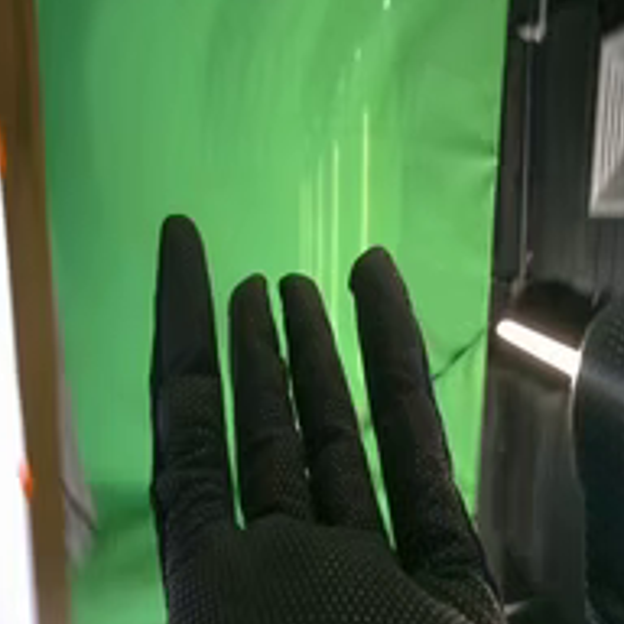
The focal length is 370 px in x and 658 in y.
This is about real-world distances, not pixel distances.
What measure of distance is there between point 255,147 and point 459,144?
0.688 m

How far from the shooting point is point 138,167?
1.156 m

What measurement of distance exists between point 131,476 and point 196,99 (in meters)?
0.706

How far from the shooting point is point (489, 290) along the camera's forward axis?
132.1 cm

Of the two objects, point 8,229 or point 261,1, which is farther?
point 261,1

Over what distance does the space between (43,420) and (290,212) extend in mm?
939

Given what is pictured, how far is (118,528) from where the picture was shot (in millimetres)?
1199

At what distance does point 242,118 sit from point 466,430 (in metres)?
1.010

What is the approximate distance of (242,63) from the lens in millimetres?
1158

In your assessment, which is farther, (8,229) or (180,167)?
(180,167)

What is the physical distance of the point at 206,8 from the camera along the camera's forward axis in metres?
1.120

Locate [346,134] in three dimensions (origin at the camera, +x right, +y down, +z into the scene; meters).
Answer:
(0.115, -0.331, 1.219)

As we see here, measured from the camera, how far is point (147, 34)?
1.109 metres

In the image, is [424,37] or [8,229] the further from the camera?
[424,37]

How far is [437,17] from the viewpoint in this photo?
1207 mm

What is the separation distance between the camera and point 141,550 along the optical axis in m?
1.207

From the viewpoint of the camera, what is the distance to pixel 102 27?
42.92 inches

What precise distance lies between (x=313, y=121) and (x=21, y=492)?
102.6cm

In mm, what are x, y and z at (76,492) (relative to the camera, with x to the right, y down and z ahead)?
(-745, 322, 1183)

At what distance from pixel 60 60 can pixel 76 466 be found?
691mm

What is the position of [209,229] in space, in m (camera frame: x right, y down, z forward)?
(-0.330, -0.151, 1.207)
